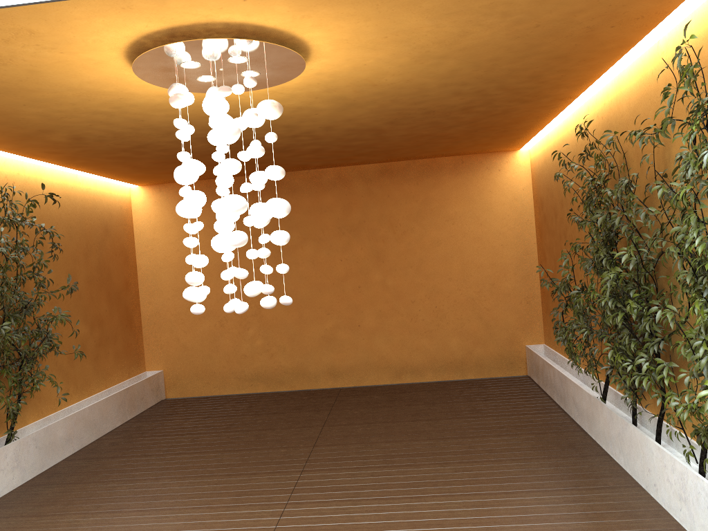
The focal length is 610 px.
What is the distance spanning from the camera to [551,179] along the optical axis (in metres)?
7.09

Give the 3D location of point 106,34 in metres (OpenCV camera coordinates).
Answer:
(-1.27, -1.19, 3.15)

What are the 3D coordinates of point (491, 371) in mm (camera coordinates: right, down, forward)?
(1841, 1424, 8224)

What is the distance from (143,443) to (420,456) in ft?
9.78

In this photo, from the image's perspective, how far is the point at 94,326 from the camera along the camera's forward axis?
288 inches

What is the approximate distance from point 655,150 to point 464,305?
4.31 metres

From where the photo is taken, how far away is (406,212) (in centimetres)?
828

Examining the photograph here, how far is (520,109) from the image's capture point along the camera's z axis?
5.71 metres

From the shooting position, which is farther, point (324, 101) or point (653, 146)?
point (324, 101)

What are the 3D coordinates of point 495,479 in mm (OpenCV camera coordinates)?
(1058, 1601, 4588)

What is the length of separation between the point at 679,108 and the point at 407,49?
172 centimetres

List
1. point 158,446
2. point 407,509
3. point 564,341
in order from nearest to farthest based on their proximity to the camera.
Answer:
point 407,509 < point 564,341 < point 158,446

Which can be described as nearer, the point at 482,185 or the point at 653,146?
the point at 653,146

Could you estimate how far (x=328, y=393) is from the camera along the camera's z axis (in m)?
8.05

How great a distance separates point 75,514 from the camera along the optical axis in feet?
15.0

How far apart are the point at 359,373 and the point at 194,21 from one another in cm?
601

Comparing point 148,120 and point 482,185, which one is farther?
point 482,185

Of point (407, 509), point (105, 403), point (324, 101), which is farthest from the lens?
point (105, 403)

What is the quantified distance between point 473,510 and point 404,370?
425 cm

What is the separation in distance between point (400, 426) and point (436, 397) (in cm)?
125

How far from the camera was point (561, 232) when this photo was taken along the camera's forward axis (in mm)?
6845

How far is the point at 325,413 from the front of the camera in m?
7.00

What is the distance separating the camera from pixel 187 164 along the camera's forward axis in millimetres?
3706
